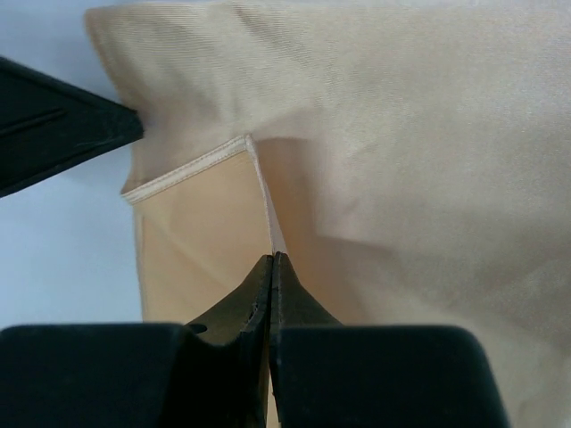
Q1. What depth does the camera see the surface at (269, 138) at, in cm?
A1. 17.6 cm.

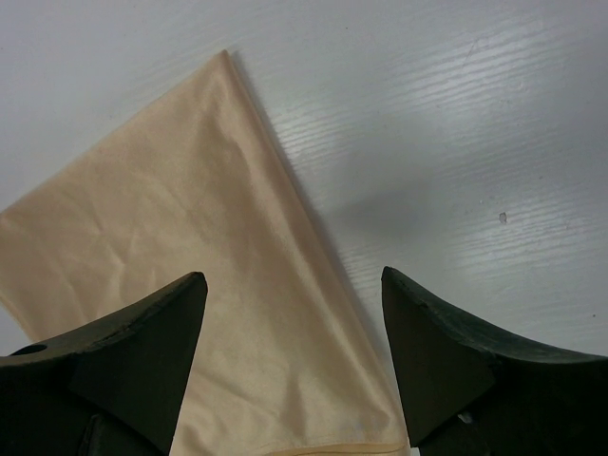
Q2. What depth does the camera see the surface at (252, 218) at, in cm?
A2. 22.3 cm.

